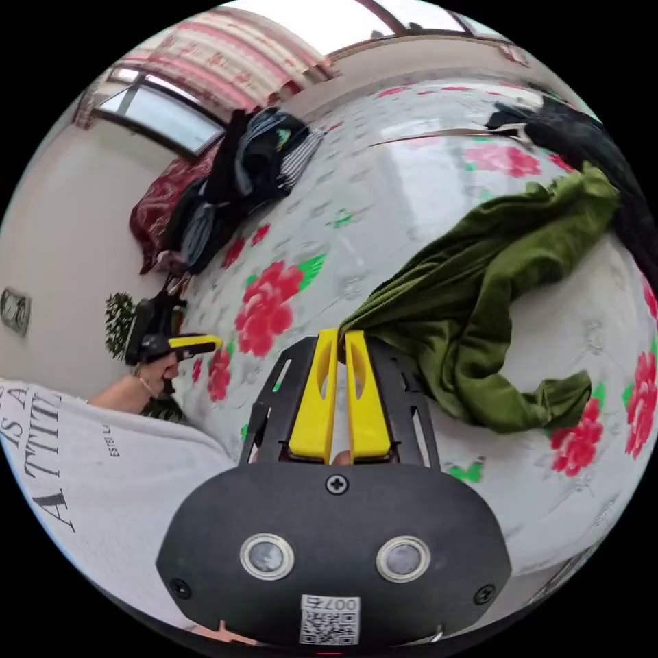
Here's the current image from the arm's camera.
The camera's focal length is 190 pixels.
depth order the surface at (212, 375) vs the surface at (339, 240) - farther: surface at (212, 375)
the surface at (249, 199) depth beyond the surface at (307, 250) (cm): 17.0
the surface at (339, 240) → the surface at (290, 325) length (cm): 18.4
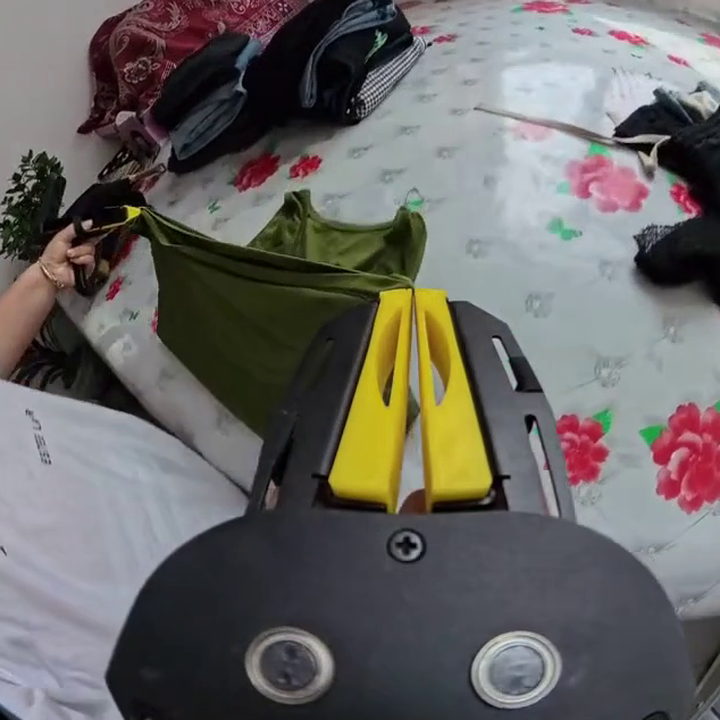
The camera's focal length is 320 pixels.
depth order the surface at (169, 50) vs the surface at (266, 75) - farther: surface at (169, 50)
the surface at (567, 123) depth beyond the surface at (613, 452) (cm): 13.9
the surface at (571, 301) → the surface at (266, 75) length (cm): 87.3
